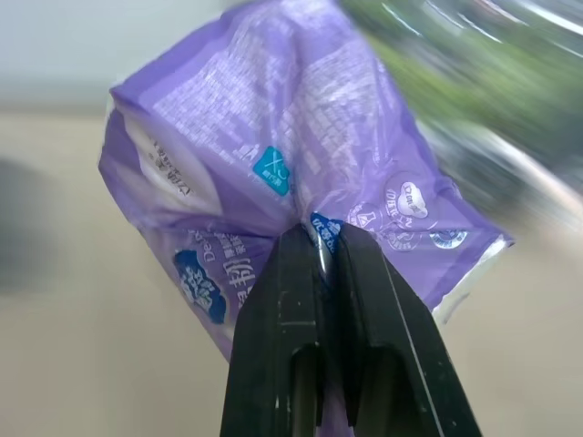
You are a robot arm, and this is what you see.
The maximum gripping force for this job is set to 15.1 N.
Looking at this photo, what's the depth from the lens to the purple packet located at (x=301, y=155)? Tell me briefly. I'd say 10.3 centimetres.
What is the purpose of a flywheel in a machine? A flywheel stores rotational energy and helps to keep the machine's speed steady.
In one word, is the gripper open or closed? Closed
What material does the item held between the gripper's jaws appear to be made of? Thin, flexible plastic film
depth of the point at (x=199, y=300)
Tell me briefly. The depth is 10.5 centimetres.
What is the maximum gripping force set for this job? The maximum gripping force is set to 15.1 N.
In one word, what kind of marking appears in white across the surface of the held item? Text
